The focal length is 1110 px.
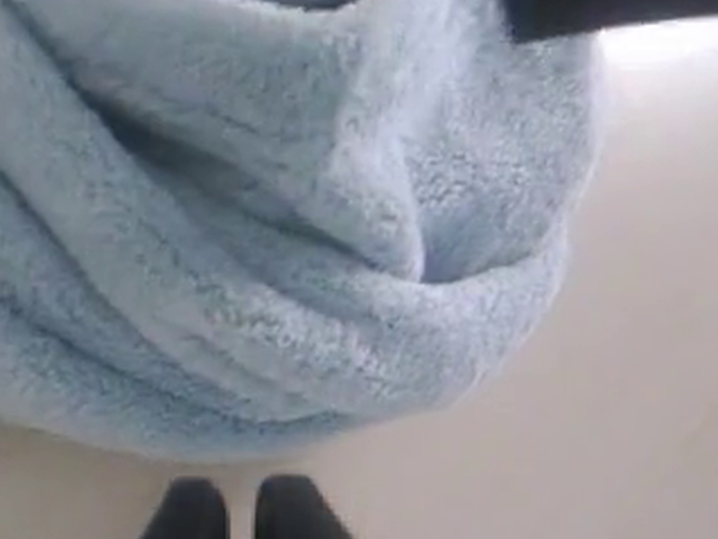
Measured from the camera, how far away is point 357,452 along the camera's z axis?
0.983ft

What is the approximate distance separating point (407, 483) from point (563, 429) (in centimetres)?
7.5

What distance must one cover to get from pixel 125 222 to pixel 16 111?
27 mm

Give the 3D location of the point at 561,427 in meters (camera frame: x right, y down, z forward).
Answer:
(0.064, 0.051, 0.364)

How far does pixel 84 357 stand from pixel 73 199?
0.03 metres

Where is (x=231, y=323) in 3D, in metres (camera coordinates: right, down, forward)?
(-0.023, 0.010, 0.198)

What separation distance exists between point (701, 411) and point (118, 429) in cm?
27.5

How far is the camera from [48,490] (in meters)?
0.23

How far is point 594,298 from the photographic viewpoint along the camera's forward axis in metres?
0.39

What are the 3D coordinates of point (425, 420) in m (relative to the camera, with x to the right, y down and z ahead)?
(0.019, 0.043, 0.320)

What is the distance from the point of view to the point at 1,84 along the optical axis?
0.19 m

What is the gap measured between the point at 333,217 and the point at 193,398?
1.74 inches

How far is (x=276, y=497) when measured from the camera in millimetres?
109

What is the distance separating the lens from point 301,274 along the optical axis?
0.21m

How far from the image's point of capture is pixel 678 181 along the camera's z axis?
442 mm

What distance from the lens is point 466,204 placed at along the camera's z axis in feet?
0.79

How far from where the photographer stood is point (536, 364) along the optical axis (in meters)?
0.36

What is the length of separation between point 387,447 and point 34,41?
0.525ft
